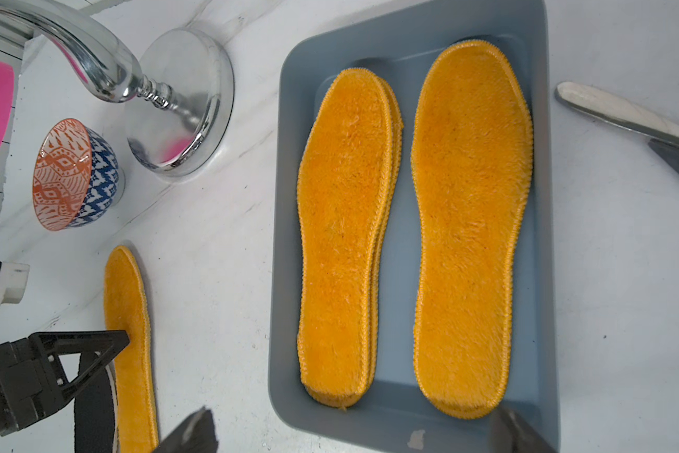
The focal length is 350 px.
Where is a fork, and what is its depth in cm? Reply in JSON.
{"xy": [612, 109], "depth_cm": 21.2}
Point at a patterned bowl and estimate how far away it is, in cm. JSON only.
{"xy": [70, 174], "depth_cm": 41.8}
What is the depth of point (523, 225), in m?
0.228
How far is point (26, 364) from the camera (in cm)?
27.9
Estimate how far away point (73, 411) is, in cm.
42.7
